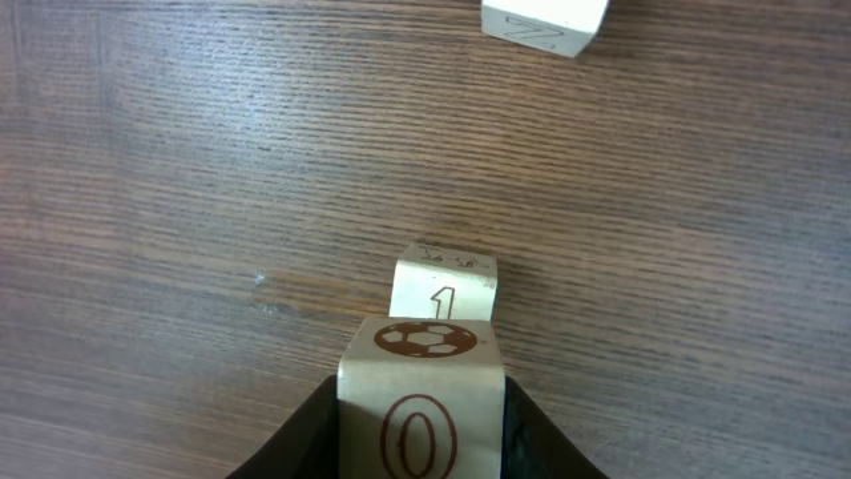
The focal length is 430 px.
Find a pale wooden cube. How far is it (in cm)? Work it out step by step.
Location: (420, 374)
Opposite edges: (338, 398), (503, 398)
Span in the image = 503 - 338 = 165 px
True span ≈ 3.1 cm
Depth = focal length * true span / span in the image = 430 * 3.1 / 165 = 8.1 cm
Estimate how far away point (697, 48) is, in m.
0.132
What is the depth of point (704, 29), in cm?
13.0
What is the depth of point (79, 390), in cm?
19.7
